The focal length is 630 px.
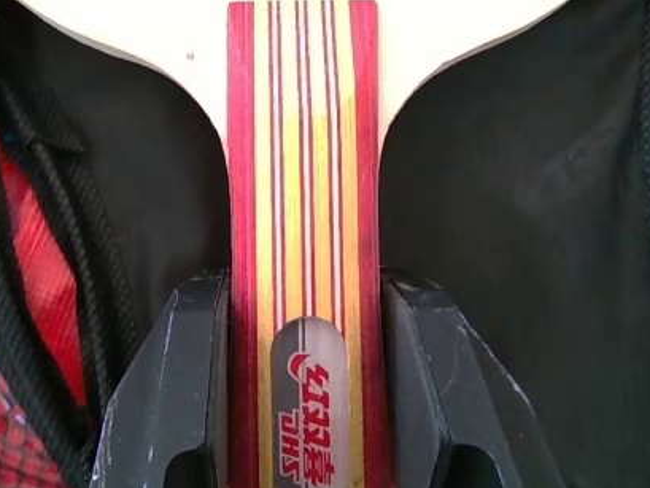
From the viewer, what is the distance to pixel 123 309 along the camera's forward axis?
12.8 centimetres

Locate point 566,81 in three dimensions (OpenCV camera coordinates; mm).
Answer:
(51, -34, 139)

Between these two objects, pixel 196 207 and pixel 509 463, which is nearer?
pixel 509 463

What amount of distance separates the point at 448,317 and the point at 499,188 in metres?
0.05

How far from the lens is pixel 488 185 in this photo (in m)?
0.14

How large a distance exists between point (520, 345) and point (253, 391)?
0.06m

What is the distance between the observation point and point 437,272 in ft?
0.45

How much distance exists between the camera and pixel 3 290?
0.389 ft

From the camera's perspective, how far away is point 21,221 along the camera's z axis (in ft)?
0.41

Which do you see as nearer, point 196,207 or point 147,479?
point 147,479

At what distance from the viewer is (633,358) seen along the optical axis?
13.6 cm

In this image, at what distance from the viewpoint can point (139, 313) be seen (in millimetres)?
128

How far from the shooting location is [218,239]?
0.425 ft

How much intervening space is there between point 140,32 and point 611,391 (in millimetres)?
116

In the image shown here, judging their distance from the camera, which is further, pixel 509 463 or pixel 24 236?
pixel 24 236

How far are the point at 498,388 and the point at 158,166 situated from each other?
8.2cm

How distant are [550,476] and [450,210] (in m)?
0.07

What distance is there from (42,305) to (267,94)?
6.5cm

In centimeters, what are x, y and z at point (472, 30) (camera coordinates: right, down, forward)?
(2.4, -3.6, 10.9)

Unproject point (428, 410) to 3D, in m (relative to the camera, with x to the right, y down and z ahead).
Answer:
(0.013, 0.022, 0.082)

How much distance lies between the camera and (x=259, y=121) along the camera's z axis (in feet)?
0.34
